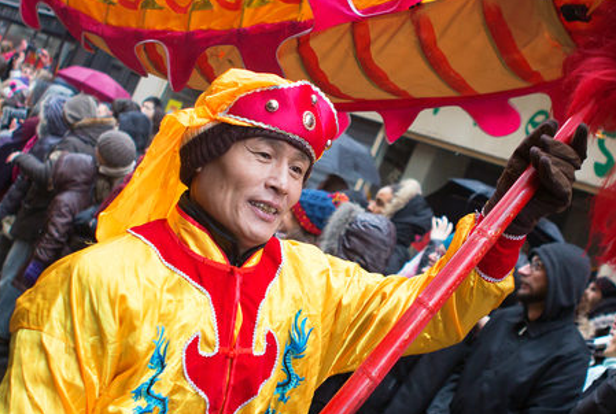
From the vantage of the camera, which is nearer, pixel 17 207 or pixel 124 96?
pixel 17 207

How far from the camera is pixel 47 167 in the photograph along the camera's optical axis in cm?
602

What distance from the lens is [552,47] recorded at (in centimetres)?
206

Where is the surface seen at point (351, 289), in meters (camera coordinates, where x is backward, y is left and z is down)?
(-2.14, -0.11, 0.20)

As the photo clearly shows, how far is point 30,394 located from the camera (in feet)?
5.55

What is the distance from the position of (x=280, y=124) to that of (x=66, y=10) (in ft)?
4.92

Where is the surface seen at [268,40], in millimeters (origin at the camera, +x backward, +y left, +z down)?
(-2462, 108, -459)

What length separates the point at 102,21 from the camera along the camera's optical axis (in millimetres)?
2912

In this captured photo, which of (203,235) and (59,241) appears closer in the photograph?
(203,235)

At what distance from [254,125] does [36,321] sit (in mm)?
574

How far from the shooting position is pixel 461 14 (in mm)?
2121

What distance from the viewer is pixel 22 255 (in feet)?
20.6

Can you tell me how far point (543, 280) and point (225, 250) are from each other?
5.68 feet

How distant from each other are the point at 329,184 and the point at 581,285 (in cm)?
253

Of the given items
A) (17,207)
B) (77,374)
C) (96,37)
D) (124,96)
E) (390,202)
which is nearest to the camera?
(77,374)

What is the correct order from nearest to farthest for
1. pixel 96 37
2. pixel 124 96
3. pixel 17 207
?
1. pixel 96 37
2. pixel 17 207
3. pixel 124 96

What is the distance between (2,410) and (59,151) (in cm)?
451

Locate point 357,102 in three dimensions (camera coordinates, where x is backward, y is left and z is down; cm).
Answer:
(-251, -14, -30)

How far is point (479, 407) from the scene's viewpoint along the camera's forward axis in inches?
132

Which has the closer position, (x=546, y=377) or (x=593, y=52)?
(x=593, y=52)

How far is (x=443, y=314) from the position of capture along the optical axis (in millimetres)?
2001

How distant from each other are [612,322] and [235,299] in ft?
8.90

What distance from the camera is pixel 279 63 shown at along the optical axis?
8.24ft
